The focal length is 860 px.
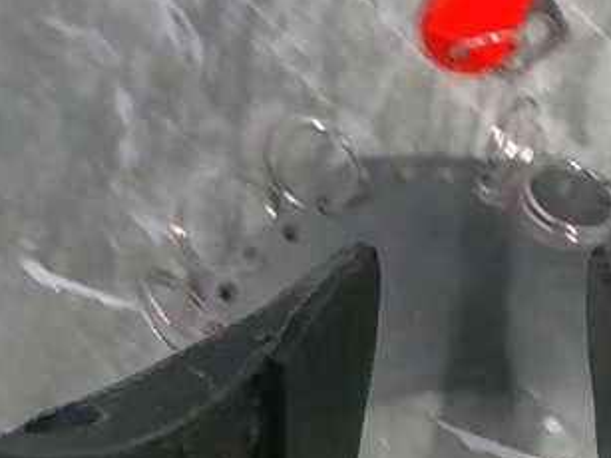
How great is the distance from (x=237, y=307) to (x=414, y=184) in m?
0.048

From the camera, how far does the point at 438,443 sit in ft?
0.630

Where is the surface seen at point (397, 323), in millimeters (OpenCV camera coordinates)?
(21, 21, 196)

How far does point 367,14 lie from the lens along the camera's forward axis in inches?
8.11

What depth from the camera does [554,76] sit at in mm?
198

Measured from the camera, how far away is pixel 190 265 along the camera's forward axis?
205 mm

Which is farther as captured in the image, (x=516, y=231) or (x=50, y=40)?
(x=50, y=40)

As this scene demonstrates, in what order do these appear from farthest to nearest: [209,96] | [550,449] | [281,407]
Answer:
[209,96]
[550,449]
[281,407]

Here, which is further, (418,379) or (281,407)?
(418,379)

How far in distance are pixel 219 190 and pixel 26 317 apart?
49 millimetres

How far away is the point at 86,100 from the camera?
21.3 centimetres

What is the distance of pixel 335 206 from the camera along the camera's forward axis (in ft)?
0.661

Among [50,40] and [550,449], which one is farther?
[50,40]

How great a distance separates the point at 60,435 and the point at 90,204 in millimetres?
135

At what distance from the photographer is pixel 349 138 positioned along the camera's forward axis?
0.203 metres

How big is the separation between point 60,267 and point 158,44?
55 mm

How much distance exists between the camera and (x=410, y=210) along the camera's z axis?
0.652 feet

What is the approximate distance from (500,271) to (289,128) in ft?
0.194

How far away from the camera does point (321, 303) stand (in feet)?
0.375

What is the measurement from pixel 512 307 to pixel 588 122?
0.047 m

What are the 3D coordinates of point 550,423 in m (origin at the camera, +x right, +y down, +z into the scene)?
(0.054, 0.044, 0.189)

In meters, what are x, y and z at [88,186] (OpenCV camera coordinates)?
(-0.047, -0.010, 0.210)

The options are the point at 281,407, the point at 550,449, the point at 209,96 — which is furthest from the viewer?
the point at 209,96
